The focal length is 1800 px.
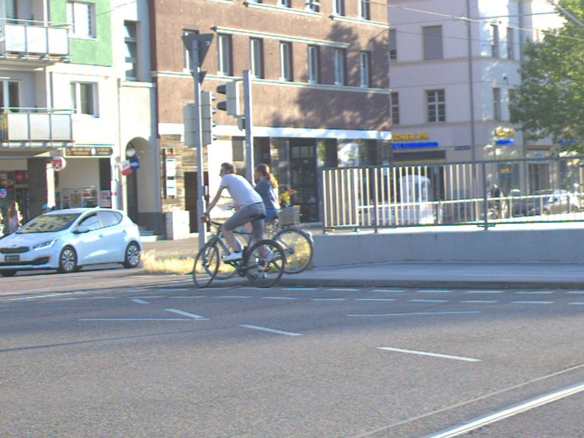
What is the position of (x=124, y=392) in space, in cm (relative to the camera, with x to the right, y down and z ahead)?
(-122, 126, 1312)

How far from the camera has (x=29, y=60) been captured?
59170 millimetres

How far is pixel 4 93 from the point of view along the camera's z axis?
58214 millimetres

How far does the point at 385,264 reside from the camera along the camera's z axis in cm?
2944

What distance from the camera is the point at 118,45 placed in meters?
64.0

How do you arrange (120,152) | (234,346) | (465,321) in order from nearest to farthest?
(234,346) < (465,321) < (120,152)

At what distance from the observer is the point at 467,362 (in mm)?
14855

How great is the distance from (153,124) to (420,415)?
55.0m

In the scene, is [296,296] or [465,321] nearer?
[465,321]

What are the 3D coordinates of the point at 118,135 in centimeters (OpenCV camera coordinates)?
(-619, -294, 6390)

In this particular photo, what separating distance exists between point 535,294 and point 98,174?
43898mm

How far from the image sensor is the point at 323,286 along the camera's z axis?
25.4 metres

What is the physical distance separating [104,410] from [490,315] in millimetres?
8149

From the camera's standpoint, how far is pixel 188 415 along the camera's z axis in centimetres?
1189

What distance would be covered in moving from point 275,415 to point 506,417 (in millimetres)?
1494

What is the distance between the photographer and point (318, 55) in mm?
77610

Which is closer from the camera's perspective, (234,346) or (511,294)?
(234,346)

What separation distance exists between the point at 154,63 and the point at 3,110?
1001 centimetres

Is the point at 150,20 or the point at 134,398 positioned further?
the point at 150,20

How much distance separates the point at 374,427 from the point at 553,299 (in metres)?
10.8

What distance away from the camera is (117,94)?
210ft

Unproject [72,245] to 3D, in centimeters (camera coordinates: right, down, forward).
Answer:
(-481, 58, 3928)

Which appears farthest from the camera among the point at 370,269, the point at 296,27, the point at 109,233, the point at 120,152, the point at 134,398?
the point at 296,27
